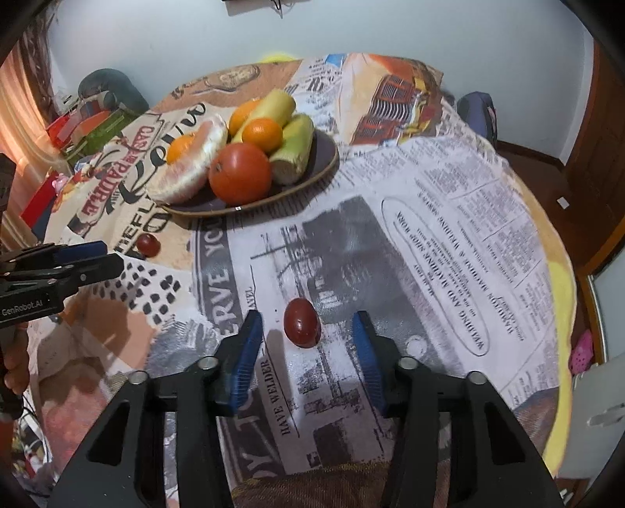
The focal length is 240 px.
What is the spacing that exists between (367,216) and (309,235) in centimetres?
4.6

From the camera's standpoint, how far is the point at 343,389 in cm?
11.4

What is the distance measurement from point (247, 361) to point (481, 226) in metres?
0.19

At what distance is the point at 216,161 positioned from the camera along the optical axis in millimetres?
159

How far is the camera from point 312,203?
193 mm

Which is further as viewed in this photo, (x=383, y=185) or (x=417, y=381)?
(x=383, y=185)

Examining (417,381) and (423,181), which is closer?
(417,381)

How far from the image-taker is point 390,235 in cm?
16.6

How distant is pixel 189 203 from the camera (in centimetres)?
19.7

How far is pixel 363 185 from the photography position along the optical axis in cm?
19.4

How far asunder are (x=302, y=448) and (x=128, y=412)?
8.9cm

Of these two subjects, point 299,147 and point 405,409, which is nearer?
point 405,409

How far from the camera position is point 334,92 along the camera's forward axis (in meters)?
0.32

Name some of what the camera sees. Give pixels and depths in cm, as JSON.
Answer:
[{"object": "printed newspaper-pattern cloth", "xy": [430, 235], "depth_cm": 16.1}]

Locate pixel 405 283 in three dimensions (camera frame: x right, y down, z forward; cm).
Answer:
(6.4, 1.5, 14.4)

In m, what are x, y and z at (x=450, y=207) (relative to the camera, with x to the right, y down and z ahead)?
(0.120, -0.042, 0.170)

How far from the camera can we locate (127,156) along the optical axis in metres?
0.33

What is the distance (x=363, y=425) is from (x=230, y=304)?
0.11m
